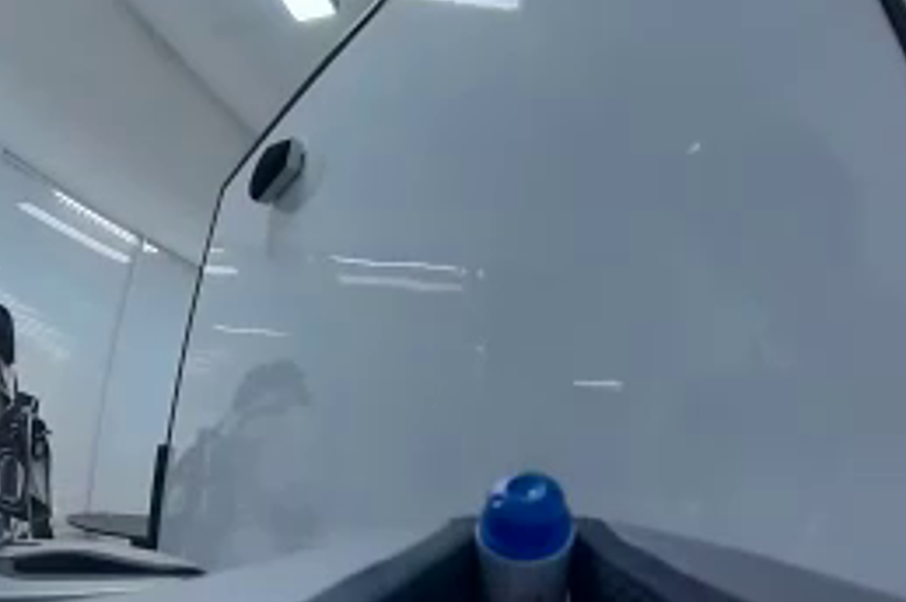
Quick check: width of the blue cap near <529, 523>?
17 mm
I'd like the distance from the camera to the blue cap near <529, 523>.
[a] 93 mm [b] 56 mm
a
